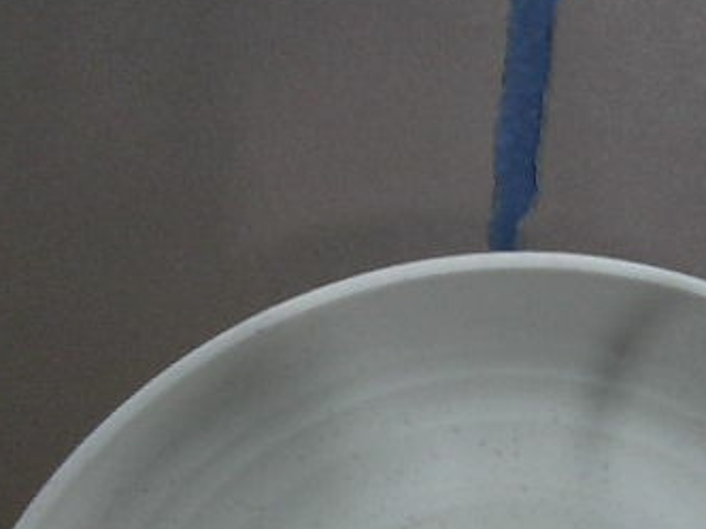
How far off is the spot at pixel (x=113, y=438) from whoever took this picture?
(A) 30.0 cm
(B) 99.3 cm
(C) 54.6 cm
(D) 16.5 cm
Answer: (D) 16.5 cm
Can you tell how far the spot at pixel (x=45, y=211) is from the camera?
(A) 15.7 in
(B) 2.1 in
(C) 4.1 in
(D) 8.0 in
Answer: (D) 8.0 in
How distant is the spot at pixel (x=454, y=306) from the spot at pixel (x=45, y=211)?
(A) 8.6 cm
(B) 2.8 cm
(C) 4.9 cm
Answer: (A) 8.6 cm
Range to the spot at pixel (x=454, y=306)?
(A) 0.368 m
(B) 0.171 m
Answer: (B) 0.171 m
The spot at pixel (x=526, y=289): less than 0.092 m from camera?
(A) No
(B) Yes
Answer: (A) No
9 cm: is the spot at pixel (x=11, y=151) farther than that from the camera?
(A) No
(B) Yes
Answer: (B) Yes
